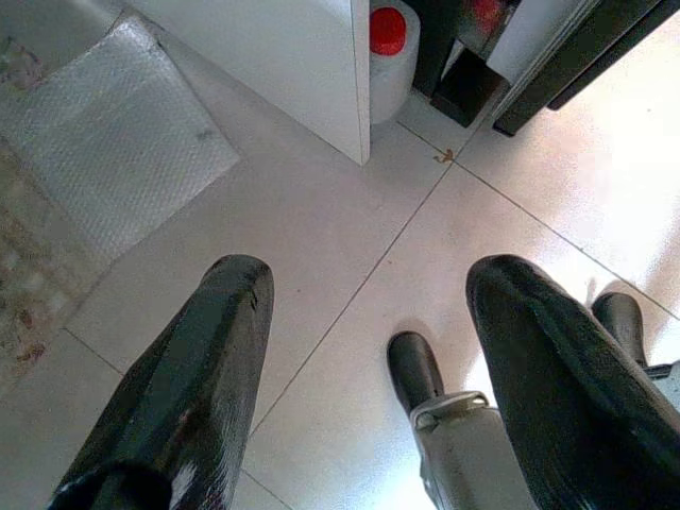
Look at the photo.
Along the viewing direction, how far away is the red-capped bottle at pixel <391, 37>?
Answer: 42.3 cm
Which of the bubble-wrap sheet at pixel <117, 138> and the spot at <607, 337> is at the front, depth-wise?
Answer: the spot at <607, 337>
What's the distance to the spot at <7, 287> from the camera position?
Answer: 67.8 cm
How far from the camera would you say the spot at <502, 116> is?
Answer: 59.6 cm
